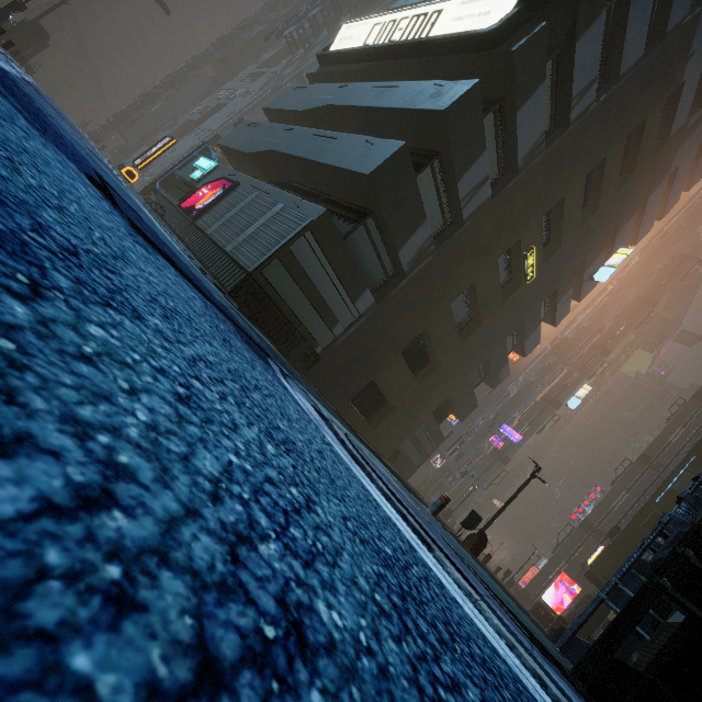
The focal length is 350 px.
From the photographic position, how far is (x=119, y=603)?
0.30m

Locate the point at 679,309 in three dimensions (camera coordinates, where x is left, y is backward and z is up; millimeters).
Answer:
(-62240, -66500, 7793)

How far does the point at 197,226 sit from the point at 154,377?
13.2 m

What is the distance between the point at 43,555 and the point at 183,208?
15.8 m

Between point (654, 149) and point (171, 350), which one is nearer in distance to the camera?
point (171, 350)

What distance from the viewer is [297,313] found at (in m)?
10.7

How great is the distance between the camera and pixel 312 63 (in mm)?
31969

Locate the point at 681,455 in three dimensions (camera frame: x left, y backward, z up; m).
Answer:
(-35.57, -37.75, -11.27)

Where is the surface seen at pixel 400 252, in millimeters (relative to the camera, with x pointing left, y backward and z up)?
(-1680, -11812, 3304)

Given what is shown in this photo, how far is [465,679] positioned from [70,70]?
337ft

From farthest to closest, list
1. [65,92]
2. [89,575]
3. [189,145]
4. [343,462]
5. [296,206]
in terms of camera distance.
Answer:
[65,92] > [189,145] > [296,206] > [343,462] > [89,575]

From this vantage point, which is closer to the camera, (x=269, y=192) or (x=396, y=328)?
(x=269, y=192)

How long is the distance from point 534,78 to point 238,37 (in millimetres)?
45085

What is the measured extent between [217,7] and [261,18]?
53.6 metres

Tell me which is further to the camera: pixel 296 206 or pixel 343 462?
pixel 296 206

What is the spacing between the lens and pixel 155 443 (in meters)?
0.55

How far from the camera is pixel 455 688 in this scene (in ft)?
2.67

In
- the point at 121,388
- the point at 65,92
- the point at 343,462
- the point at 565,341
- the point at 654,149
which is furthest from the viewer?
the point at 65,92

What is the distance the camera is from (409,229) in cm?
1152

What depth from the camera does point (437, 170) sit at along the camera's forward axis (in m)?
11.6

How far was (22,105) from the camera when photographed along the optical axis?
3.04 m

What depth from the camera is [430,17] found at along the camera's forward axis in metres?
13.2

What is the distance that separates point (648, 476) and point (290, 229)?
138 ft
